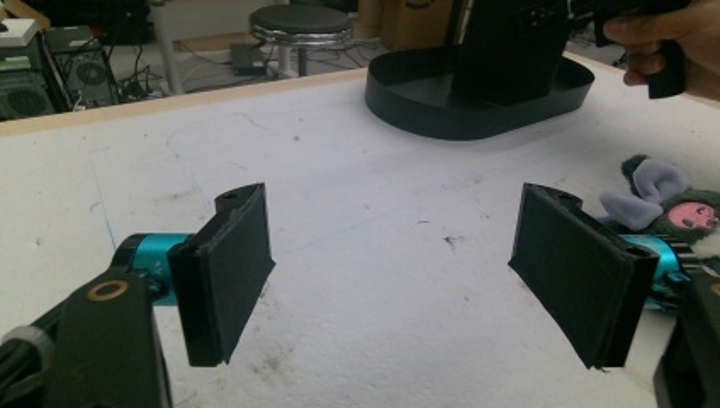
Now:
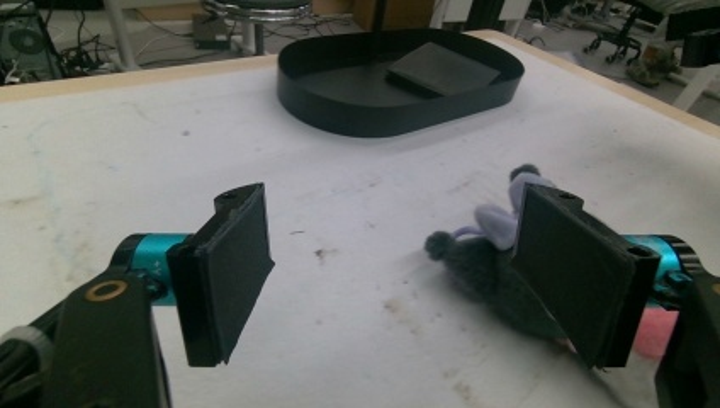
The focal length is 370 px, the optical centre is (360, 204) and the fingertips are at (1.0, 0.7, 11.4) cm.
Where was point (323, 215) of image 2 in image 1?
[441, 207]
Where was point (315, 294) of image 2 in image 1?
[455, 275]
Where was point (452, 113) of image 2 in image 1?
[531, 117]
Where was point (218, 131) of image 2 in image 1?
[323, 136]
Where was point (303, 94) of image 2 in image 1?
[396, 100]
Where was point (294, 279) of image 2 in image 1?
[433, 261]
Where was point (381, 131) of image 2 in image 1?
[470, 134]
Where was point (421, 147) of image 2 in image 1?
[510, 148]
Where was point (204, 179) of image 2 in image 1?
[324, 176]
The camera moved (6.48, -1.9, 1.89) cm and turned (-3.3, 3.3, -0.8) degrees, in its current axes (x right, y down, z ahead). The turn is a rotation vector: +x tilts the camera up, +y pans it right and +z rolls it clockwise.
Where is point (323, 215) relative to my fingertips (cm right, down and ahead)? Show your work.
In image 1: (441, 207)
Lens distortion: small
Corrected for the turn = (441, 207) rotated by (3.3, -3.3, 0.8) degrees = (419, 187)
Parallax in x = 419 - 323 = 96 px
Pixels from centre = 419 - 360 = 59 px
Depth = (focal length · move right - pixels from centre · move ahead) / parallax = (370 · 6.48 - 59 · 1.89) / 96 = (2397.6 - 111.51) / 96 = 2286.09 / 96 = 23.8 cm
Right of the camera = (x - centre x) · depth / focal length = (323 - 360) · 23.8 / 370 = -2.4 cm
Down from the camera = (y - centre y) · depth / focal length = (215 - 204) · 23.8 / 370 = 0.7 cm
From the fingertips = (right, down, depth) - fingertips = (-2.4, 0.7, 23.8) - (1.0, 0.7, 11.4) = (-3.4, 0.0, 12.4) cm
Between the fingers? no
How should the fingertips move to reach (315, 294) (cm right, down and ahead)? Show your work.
In image 1: (455, 275)
Lens distortion: small
Corrected for the turn = (455, 275) rotated by (3.3, -3.3, 0.8) degrees = (431, 253)
Parallax in x = 431 - 315 = 116 px
Pixels from centre = 431 - 360 = 71 px
Depth = (focal length · move right - pixels from centre · move ahead) / parallax = (370 · 6.48 - 71 · 1.89) / 116 = (2397.6 - 134.19) / 116 = 2263.41 / 116 = 19.5 cm
Right of the camera = (x - centre x) · depth / focal length = (315 - 360) · 19.5 / 370 = -2.4 cm
Down from the camera = (y - centre y) · depth / focal length = (294 - 204) · 19.5 / 370 = 4.7 cm
From the fingertips = (right, down, depth) - fingertips = (-2.4, 4.7, 19.5) - (1.0, 0.7, 11.4) = (-3.4, 4.0, 8.1) cm
Between the fingers? no
